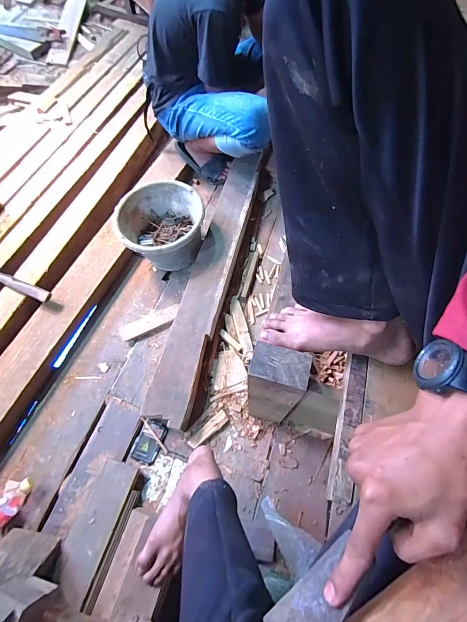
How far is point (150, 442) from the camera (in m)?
0.86
